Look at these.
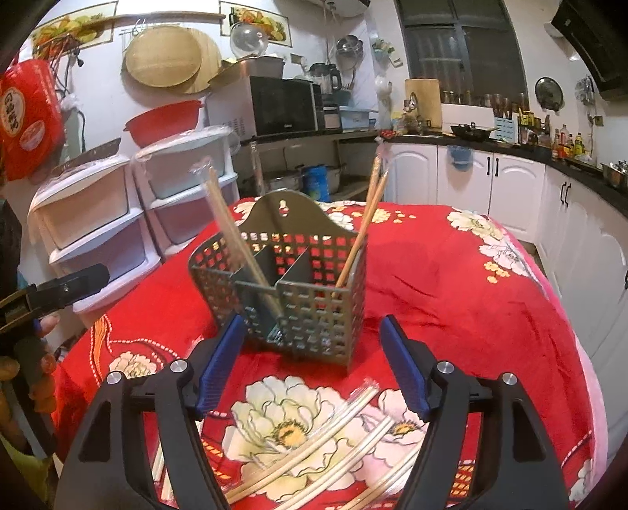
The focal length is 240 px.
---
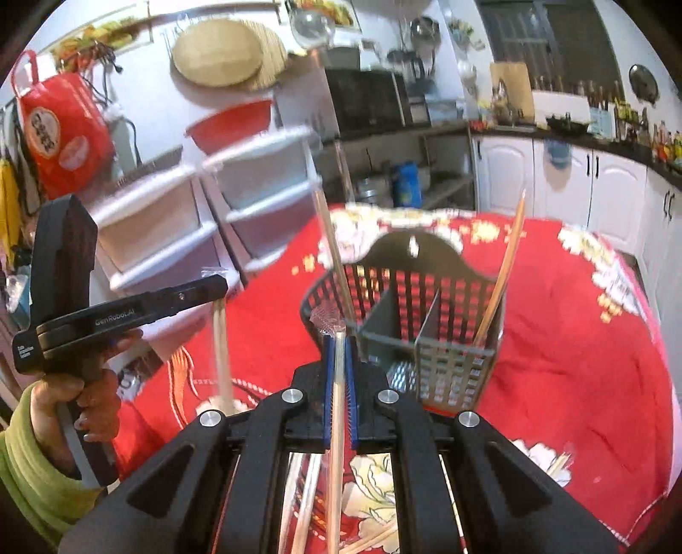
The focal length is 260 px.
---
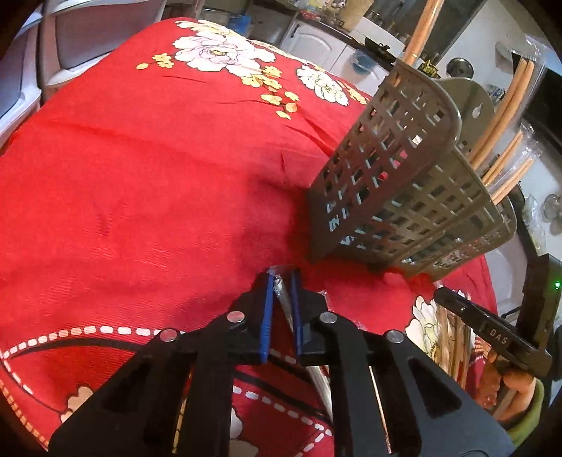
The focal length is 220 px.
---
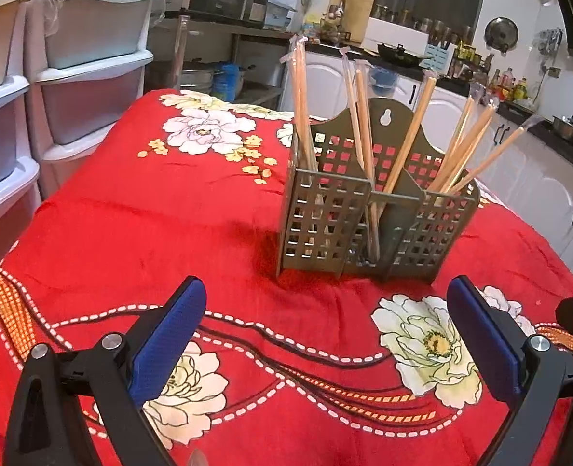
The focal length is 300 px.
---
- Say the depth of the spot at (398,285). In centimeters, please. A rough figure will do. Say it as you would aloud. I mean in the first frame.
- Thirty-two centimetres.
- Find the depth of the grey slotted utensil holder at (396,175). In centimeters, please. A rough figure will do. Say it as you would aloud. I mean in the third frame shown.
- Nine centimetres.
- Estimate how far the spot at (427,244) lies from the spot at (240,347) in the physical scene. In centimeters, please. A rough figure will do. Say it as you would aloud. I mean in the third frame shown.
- Fourteen centimetres.
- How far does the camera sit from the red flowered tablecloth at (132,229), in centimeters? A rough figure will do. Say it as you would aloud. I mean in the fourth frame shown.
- Twenty-eight centimetres.
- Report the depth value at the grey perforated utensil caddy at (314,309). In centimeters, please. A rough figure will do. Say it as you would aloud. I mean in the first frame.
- Twenty centimetres.
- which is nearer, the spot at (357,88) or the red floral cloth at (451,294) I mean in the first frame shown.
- The red floral cloth at (451,294).
